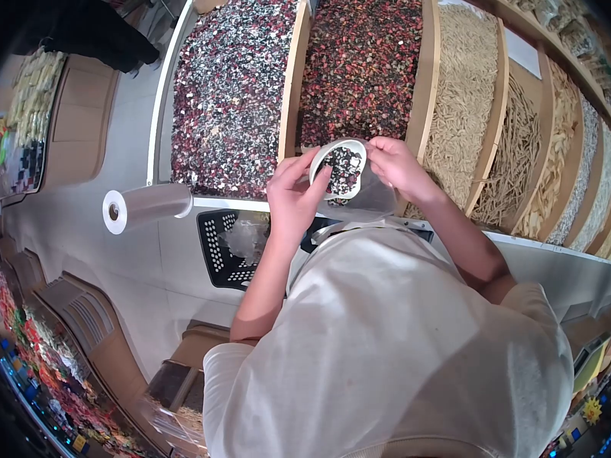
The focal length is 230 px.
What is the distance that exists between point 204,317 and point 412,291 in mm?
1742

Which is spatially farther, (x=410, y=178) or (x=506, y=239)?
(x=506, y=239)

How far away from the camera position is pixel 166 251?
150.6 cm

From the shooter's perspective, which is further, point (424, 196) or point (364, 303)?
point (424, 196)

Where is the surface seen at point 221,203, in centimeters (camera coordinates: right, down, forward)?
(-22.5, -7.0, 59.5)

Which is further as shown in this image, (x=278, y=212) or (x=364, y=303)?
(x=278, y=212)

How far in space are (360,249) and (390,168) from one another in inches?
5.46

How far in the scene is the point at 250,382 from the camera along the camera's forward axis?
0.221m

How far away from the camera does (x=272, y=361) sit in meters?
0.240

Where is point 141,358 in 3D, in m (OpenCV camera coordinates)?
(-1.834, 1.381, 1.801)

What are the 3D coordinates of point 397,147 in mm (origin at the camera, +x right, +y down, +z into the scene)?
(150, -137, 349)

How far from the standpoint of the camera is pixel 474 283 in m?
0.319

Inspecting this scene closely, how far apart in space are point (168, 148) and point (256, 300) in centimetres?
59.5

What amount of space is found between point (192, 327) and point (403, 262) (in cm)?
199.7

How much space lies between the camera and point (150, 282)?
160.2cm

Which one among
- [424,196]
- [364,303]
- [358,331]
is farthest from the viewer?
[424,196]

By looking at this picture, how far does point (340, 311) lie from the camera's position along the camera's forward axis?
0.266 metres

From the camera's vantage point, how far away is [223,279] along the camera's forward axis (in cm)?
108.5

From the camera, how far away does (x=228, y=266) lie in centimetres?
115.7

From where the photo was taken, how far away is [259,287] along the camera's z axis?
37.8 cm

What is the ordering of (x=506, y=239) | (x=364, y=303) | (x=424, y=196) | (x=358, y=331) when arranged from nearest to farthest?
(x=358, y=331), (x=364, y=303), (x=424, y=196), (x=506, y=239)

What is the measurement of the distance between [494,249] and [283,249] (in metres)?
0.366

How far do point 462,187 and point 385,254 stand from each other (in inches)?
15.39
